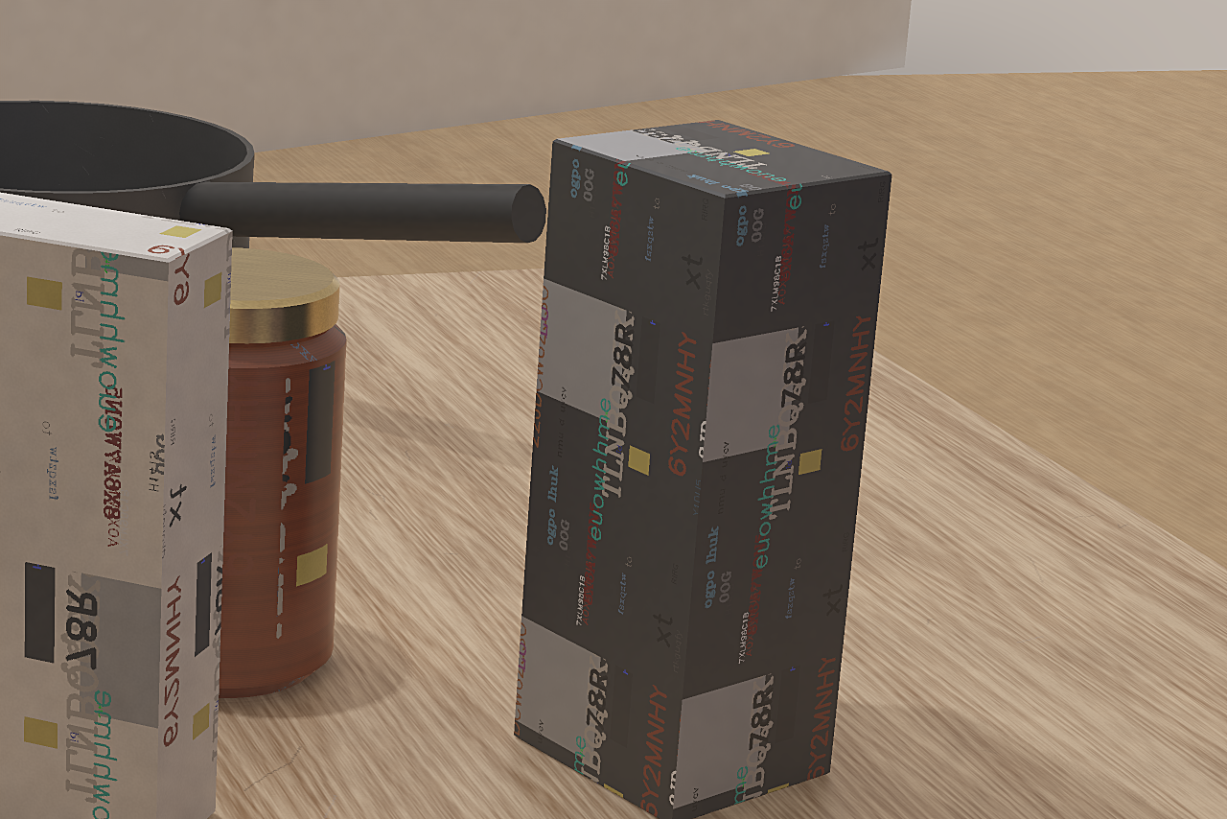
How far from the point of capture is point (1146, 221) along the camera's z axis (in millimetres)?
5024

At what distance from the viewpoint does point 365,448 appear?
1132 mm

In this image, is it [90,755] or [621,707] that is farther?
[621,707]

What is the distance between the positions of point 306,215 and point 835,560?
1.109 ft

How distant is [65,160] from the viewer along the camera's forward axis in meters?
1.27

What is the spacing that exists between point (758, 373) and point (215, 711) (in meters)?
0.18

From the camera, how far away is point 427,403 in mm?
1193

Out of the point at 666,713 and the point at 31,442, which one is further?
the point at 666,713

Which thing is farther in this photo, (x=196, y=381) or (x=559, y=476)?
(x=559, y=476)

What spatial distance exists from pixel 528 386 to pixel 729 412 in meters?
0.44

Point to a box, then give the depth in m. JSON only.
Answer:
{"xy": [697, 459], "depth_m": 0.794}

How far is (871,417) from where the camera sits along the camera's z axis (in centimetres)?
121.8

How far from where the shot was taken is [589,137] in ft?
2.71

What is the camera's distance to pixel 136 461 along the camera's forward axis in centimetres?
74.7

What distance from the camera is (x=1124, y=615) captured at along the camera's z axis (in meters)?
1.02

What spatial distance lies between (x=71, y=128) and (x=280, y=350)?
1.459 feet

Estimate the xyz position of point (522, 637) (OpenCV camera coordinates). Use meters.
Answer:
(-0.028, 0.071, 0.869)

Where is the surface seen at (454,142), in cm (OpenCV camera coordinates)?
(-29.6, -49.8, 523.1)
